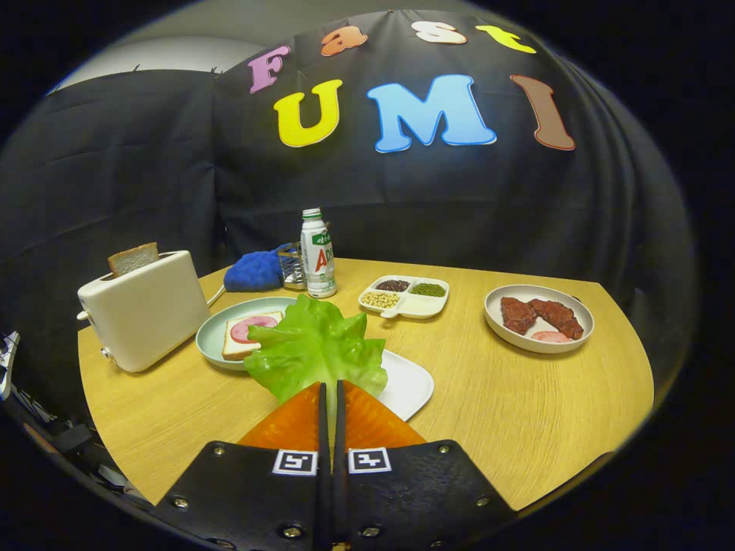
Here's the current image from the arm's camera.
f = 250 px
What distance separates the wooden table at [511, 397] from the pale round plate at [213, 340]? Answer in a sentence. It's about 42.7 cm.
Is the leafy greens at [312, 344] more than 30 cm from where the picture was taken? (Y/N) N
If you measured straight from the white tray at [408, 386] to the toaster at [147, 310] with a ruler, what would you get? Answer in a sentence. My estimate is 38.0 cm.
